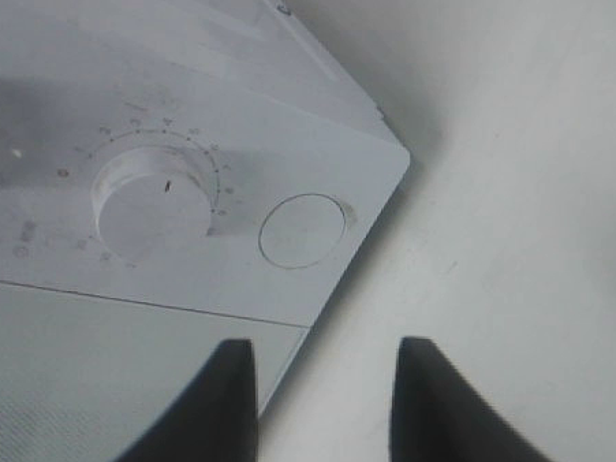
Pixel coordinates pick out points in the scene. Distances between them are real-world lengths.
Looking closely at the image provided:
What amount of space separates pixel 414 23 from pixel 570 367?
0.583 feet

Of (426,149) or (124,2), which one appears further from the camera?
(426,149)

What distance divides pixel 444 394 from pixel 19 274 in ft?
0.596

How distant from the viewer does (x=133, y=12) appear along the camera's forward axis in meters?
0.231

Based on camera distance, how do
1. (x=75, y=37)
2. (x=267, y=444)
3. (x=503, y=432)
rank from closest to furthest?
(x=503, y=432) → (x=75, y=37) → (x=267, y=444)

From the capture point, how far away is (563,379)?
0.208m

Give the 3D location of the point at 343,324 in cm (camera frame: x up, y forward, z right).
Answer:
(-4.2, 30.8, 1.6)

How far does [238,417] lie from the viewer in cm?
9.9

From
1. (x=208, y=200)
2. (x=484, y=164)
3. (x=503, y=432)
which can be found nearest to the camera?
(x=503, y=432)

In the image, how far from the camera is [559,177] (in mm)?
226

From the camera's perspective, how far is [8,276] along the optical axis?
23.5 cm

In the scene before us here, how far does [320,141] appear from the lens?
24.5 cm

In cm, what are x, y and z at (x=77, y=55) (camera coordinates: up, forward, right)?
(5.1, 20.0, -6.7)

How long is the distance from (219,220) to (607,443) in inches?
5.65

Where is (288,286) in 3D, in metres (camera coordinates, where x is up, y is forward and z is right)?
(-0.023, 0.279, -0.008)

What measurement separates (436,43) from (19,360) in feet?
0.698

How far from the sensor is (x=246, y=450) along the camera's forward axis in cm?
10.9

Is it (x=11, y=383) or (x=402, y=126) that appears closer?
(x=11, y=383)

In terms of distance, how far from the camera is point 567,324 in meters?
0.211

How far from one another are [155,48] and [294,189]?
0.235 ft

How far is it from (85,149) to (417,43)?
164mm

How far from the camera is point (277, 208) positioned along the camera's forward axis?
0.836 ft

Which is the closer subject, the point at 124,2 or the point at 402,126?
the point at 124,2
